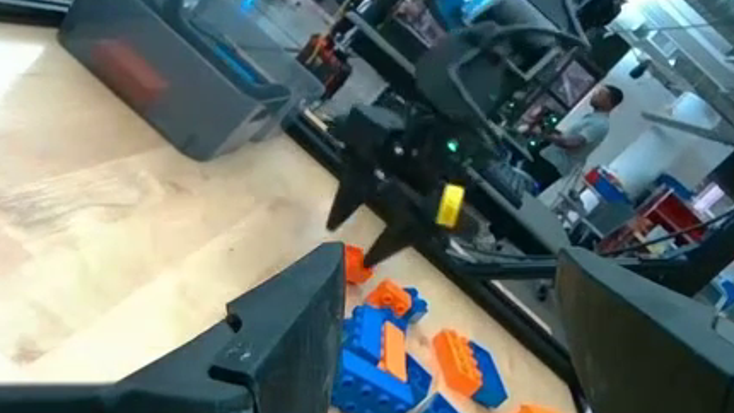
Q1. Need the farther of the point at (101, 273) and the point at (714, 137) from the camera.
A1. point at (714, 137)

Q2. Of the point at (658, 34) and the point at (262, 226), which has the smaller depth?
A2. point at (262, 226)

Q3. How far from the camera would you say the point at (656, 17) is? Report lengths in m. Digits only.
A3. 4.55

